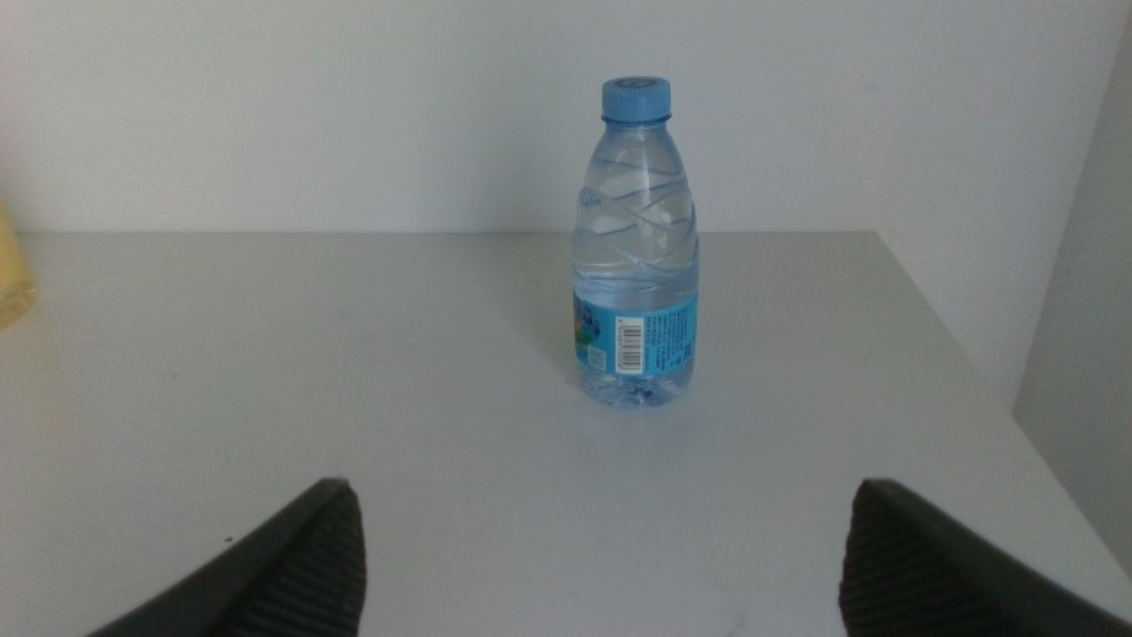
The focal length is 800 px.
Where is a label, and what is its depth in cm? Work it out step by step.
Location: (630, 344)
Edges: (575, 334), (693, 336)
Apparent span = sqrt((693 - 575)^2 + (336 - 334)^2) = 118 px
Physical span: about 5.9 cm
Depth = focal length * physical span / apparent span = 800 * 5.9 / 118 = 40.0 cm
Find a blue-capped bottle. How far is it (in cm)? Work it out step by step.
Location: (634, 230)
Edges: (573, 241), (697, 241)
Apparent span = 697 - 573 = 124 px
Physical span: about 5.9 cm
Depth = focal length * physical span / apparent span = 800 * 5.9 / 124 = 38.1 cm
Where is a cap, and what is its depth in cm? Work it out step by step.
Location: (634, 96)
Edges: (602, 99), (669, 99)
Apparent span = 669 - 602 = 67 px
Physical span: about 3.0 cm
Depth = focal length * physical span / apparent span = 800 * 3.0 / 67 = 35.8 cm
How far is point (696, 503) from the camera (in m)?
0.355
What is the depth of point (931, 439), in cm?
39.0
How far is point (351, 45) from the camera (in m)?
0.569
